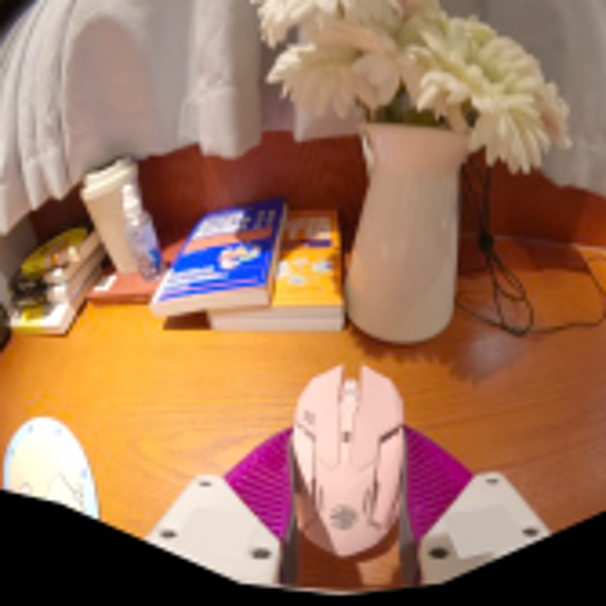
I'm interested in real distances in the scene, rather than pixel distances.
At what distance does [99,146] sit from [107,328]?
9.62 inches

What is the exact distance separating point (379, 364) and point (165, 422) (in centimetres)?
22.2

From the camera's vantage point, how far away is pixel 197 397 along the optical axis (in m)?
0.294

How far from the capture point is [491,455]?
0.217 metres

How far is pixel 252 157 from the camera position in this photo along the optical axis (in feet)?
1.394

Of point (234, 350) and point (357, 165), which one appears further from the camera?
point (357, 165)

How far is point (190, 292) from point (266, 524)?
288 mm

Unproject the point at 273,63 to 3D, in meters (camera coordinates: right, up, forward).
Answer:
(-0.040, 0.250, 0.261)

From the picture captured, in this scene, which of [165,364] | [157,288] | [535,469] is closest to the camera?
[535,469]

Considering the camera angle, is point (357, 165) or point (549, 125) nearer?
point (549, 125)

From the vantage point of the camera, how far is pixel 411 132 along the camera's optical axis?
18.9 centimetres

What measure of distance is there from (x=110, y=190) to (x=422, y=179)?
36.0 cm

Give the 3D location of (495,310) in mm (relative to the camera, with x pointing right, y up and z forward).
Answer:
(240, -9, 347)

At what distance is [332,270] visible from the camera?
36.2cm

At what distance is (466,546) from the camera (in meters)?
0.057

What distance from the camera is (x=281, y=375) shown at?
308 millimetres

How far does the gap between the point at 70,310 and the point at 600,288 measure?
860 mm

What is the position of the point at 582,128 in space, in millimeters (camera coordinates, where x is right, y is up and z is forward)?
(304, 203, 202)

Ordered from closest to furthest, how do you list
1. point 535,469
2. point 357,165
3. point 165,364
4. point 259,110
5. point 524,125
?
1. point 524,125
2. point 535,469
3. point 259,110
4. point 165,364
5. point 357,165

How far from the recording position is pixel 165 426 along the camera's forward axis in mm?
270

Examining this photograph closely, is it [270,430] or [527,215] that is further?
[527,215]

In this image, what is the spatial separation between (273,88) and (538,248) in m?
0.500

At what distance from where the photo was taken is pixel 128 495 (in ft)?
0.702
